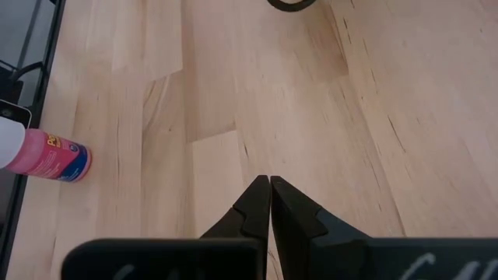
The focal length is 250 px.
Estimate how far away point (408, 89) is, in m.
0.168
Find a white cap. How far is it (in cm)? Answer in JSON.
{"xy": [12, 131], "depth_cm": 18.7}
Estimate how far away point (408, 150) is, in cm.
15.6
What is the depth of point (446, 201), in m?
0.141
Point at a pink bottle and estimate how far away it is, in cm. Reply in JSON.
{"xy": [39, 155], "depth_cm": 20.2}
